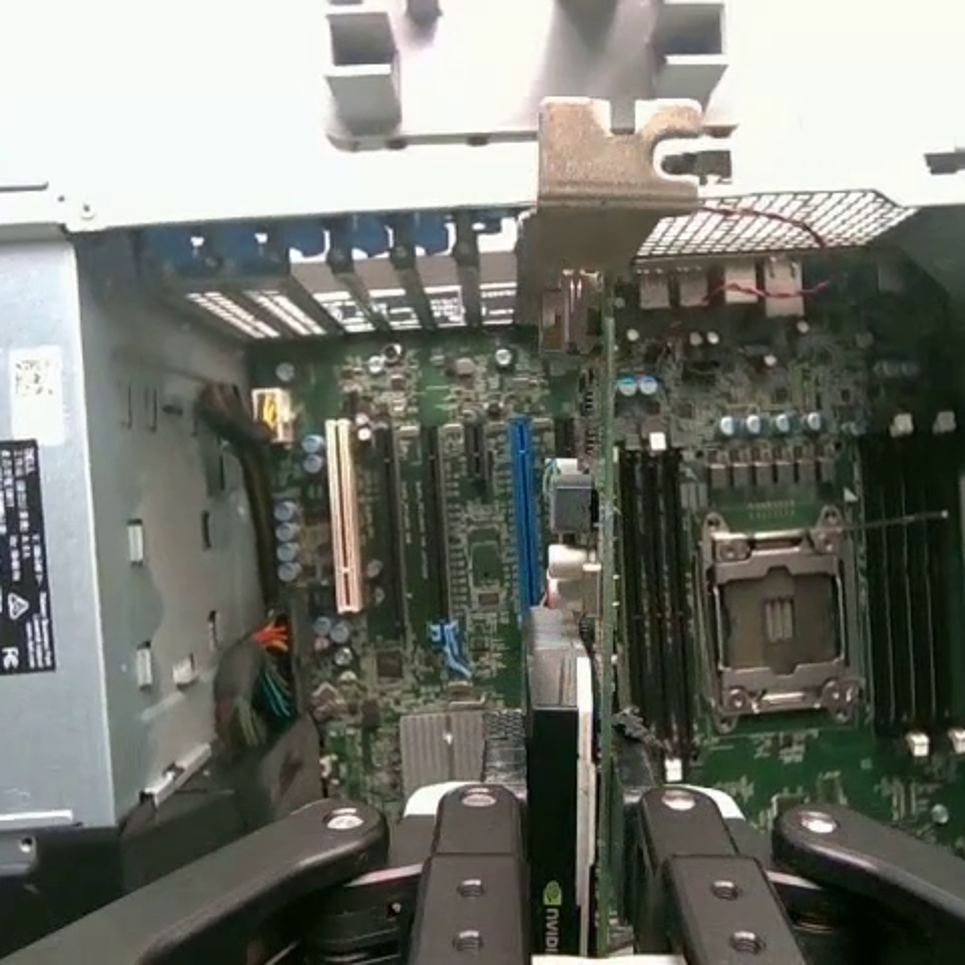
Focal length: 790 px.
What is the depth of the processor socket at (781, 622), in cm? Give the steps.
Physical size ~ 8.4 cm
Endpoints: (775, 532), (788, 711)
Size in pixels = sqrt((788 - 775)**2 + (711 - 532)**2) = 179 px
Depth = focal length * physical size / size in pixels = 790 * 8.4 / 179 = 37.1 cm
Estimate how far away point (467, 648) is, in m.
0.366
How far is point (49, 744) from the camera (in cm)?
21.7
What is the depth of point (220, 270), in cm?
25.4
